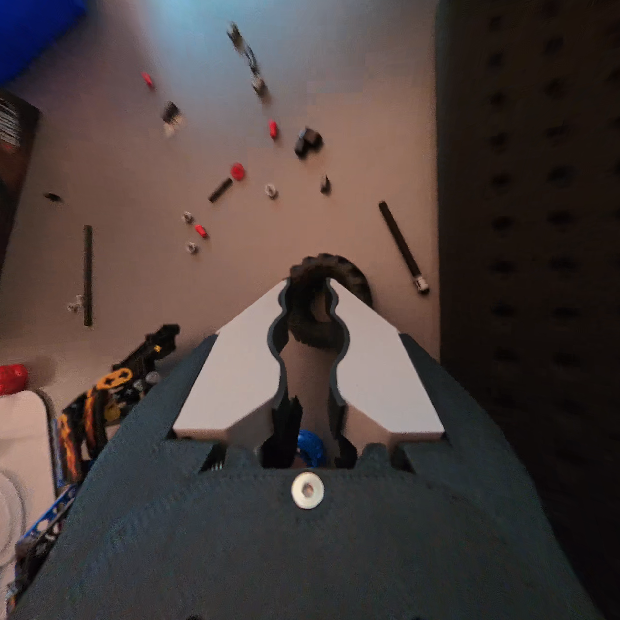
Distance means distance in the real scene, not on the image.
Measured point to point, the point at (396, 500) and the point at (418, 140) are 188 mm apart.
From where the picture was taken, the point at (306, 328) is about 157 mm away.
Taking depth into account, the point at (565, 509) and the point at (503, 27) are 232 mm apart.
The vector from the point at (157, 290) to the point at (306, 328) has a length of 143 mm.
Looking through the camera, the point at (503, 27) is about 133 mm away.
